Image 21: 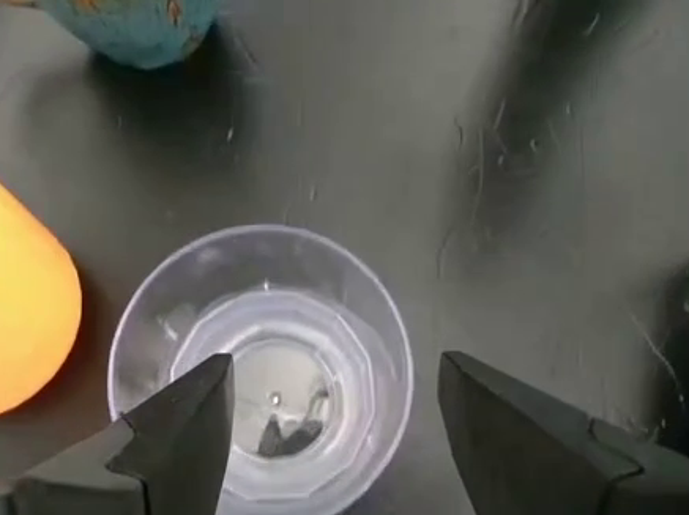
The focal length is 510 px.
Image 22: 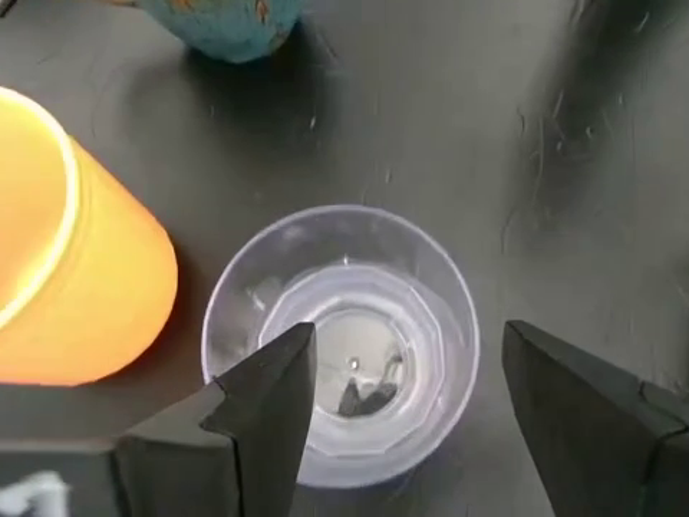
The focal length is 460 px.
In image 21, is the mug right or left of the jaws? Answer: left
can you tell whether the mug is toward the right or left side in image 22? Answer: left
